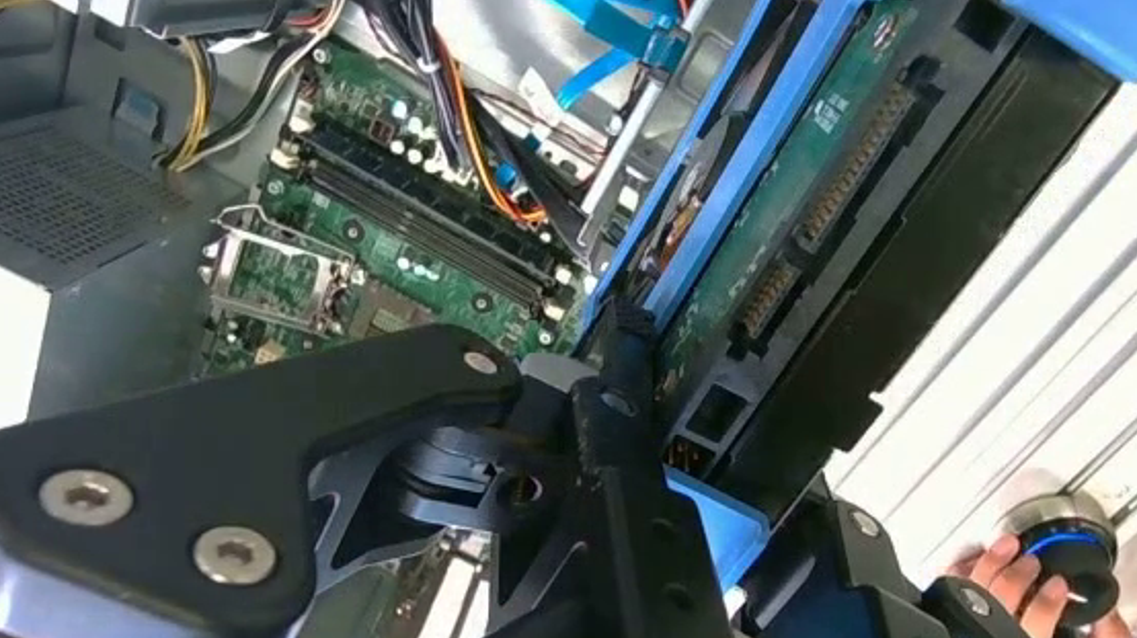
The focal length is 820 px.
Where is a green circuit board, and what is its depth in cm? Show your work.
Location: (824, 126)
Edges: (661, 393), (907, 2)
Size in the image = sqrt((907 - 661)^2 + (393 - 2)^2) = 462 px
Real size ≈ 6.8 cm
Distance = focal length * real size / size in the image = 820 * 6.8 / 462 = 12.1 cm
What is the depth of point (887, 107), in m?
0.105
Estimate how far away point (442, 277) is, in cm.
43.2
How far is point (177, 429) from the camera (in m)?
0.078
